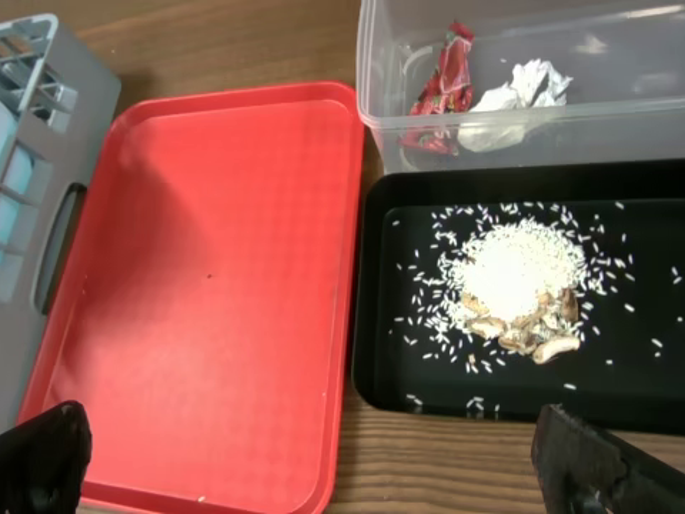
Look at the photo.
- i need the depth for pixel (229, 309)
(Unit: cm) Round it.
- Approximately 41 cm.
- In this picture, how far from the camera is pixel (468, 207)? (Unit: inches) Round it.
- Approximately 16 in.
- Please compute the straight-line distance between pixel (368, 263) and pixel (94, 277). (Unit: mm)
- Approximately 283 mm.
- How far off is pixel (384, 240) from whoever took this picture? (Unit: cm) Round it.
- Approximately 40 cm.
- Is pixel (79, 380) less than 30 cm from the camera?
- No.
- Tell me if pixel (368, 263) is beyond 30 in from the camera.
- No.
